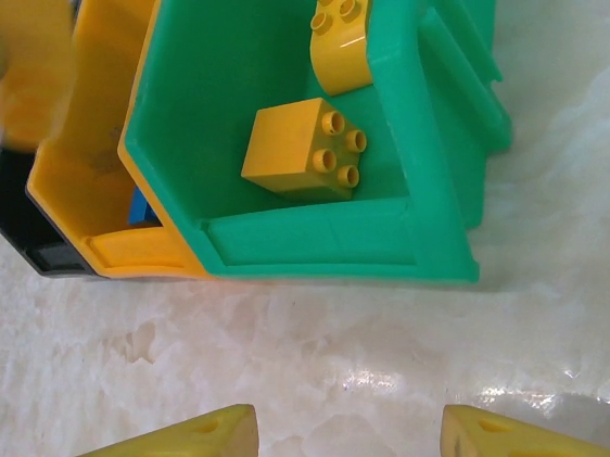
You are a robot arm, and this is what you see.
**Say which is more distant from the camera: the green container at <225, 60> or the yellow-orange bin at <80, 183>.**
The yellow-orange bin

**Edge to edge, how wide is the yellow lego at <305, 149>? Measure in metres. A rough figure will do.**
0.05 m

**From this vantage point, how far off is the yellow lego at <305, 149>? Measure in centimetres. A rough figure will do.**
17 cm

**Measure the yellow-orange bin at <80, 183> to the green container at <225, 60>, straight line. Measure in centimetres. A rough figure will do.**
13 cm

